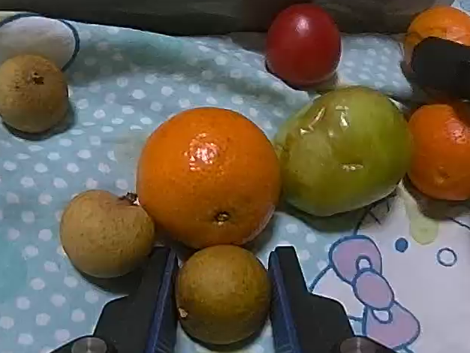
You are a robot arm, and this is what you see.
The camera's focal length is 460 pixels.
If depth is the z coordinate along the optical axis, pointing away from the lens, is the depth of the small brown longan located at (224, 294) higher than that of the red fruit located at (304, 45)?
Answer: no
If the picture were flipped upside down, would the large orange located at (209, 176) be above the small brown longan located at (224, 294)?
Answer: no
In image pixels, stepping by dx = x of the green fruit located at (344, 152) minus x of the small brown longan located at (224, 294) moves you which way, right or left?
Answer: right
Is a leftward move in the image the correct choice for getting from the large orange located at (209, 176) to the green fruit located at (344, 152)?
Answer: no
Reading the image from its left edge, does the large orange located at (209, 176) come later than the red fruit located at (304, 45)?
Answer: no
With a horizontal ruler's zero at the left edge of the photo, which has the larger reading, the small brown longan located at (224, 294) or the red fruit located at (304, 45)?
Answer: the red fruit
